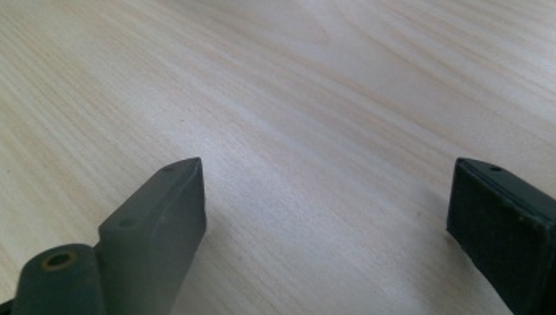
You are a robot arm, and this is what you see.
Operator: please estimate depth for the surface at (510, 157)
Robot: 4.5 inches.
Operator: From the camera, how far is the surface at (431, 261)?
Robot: 4.0 inches.
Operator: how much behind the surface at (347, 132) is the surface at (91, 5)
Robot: 1.6 inches.
